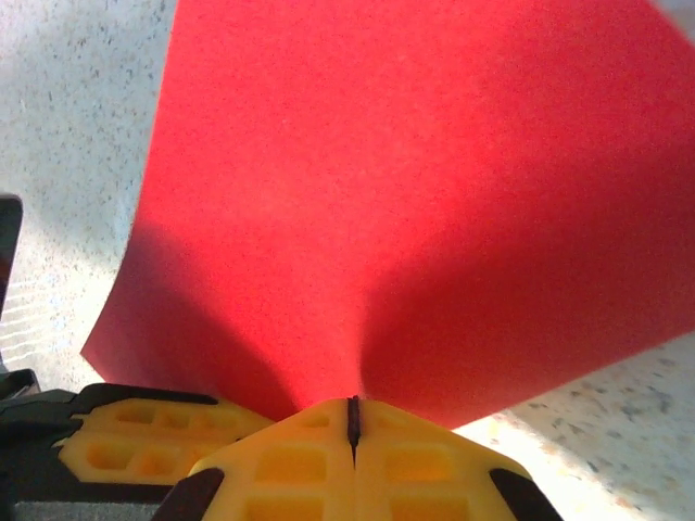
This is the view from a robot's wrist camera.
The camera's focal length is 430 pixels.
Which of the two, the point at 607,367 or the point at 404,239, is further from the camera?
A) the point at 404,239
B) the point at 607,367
A)
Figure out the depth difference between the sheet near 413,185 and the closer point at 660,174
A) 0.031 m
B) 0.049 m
A)
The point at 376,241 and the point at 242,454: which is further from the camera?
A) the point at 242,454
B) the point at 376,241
B)
